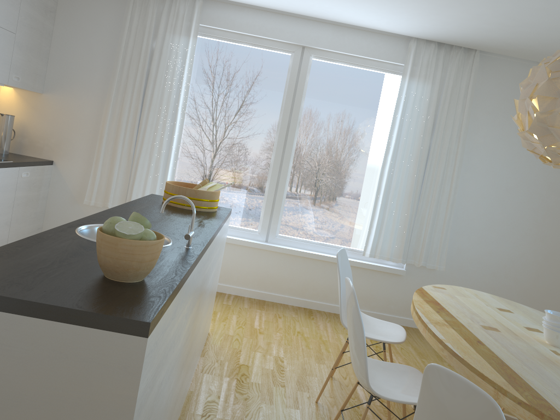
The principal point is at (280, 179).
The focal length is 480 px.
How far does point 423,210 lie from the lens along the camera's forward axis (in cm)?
458

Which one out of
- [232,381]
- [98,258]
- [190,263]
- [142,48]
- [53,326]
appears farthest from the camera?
[142,48]

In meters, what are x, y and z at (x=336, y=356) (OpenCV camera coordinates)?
(0.43, 1.33, 3.64)

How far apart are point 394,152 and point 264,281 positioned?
1735 mm

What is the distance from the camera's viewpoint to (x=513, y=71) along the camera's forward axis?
459 cm

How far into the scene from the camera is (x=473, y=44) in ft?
14.2

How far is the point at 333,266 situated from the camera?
4.67 m

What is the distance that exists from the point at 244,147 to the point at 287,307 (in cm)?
158

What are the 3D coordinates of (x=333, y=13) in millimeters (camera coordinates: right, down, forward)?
(466, -1447, 4231)

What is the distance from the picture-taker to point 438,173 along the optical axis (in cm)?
455

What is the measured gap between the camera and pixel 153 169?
4.49m

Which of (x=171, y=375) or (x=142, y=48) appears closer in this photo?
(x=171, y=375)

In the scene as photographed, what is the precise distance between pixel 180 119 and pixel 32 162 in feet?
4.34

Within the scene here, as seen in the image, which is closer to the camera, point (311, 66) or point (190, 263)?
point (190, 263)

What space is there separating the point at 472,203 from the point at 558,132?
2597 millimetres

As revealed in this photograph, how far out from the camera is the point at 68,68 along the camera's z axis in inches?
178

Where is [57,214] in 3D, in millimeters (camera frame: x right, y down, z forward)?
(-2113, 329, 4601)

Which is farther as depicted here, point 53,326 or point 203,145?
point 203,145

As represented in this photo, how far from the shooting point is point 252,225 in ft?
15.5

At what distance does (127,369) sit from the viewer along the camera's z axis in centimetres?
120

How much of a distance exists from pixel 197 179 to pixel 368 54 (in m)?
2.02

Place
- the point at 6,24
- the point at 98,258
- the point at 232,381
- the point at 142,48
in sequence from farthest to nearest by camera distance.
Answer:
the point at 142,48, the point at 6,24, the point at 232,381, the point at 98,258

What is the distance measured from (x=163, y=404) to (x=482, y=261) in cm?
379
